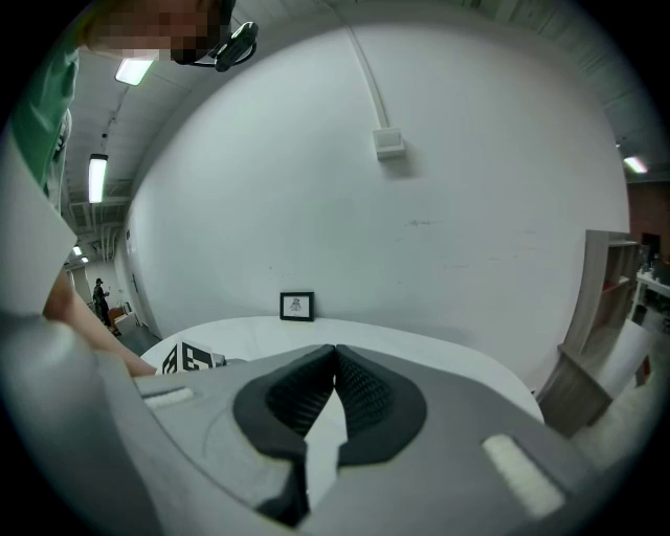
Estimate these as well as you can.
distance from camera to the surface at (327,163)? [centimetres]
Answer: The surface at (327,163) is at a depth of 49.0cm.
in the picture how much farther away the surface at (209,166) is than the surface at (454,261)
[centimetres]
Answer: The depth gap between the surface at (454,261) and the farther surface at (209,166) is 17.7cm.
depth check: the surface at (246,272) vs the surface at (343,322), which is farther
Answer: Out of the surface at (246,272) and the surface at (343,322), the one further from the camera is the surface at (246,272).
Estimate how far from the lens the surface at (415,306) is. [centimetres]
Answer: The distance from the camera to the surface at (415,306) is 50.7cm.
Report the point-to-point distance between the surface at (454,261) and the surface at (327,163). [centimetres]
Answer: The direct distance between the surface at (454,261) and the surface at (327,163) works out to 54.0cm.
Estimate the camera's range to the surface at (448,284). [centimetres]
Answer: In camera coordinates, the surface at (448,284) has a depth of 46.4cm.
